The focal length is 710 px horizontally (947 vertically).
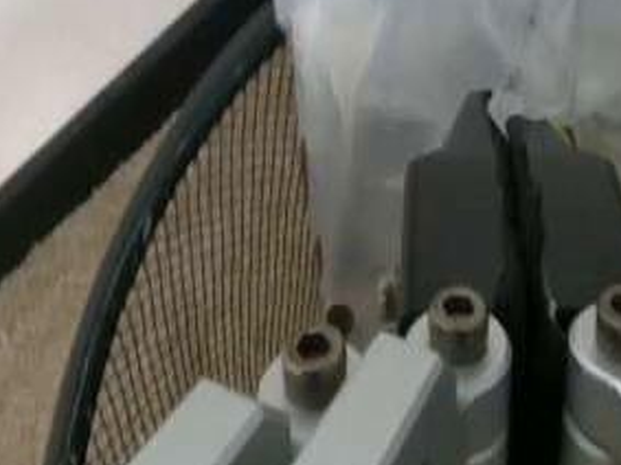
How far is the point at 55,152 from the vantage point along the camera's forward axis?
506 millimetres

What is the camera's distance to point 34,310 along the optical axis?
21.00 inches

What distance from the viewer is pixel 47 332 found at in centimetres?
52.5

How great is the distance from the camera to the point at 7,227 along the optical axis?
522mm

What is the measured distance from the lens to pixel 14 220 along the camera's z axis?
52.2 cm

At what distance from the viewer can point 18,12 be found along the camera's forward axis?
43.7 centimetres

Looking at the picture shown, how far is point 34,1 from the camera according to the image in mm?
436

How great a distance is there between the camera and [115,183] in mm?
538
